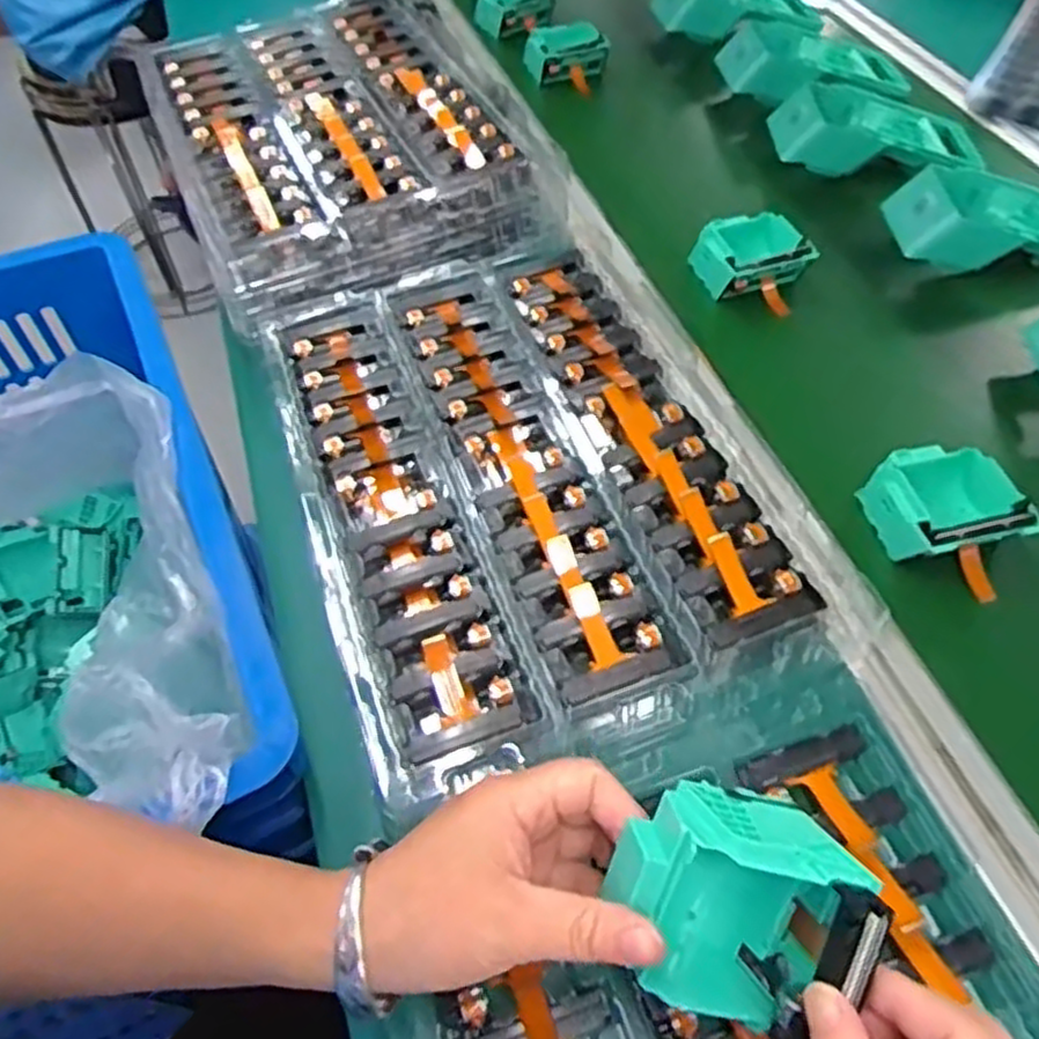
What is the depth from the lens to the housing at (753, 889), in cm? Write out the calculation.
Opposite edges: (625, 823), (817, 968)
Physical span parallel to the image plane ≈ 9.1 cm
Apparent span = sqrt((817 - 625)^2 + (968 - 823)^2) = 241 px
Focal length ≈ 790 px
Depth = focal length * physical span / apparent span = 790 * 9.1 / 241 = 29.8 cm
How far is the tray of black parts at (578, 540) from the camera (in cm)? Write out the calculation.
Opposite edges: (472, 270), (621, 760)
Physical span parallel to the image plane ≈ 32.1 cm
Apparent span = sqrt((621 - 472)^2 + (760 - 270)^2) = 512 px
Depth = focal length * physical span / apparent span = 790 * 32.1 / 512 = 49.5 cm
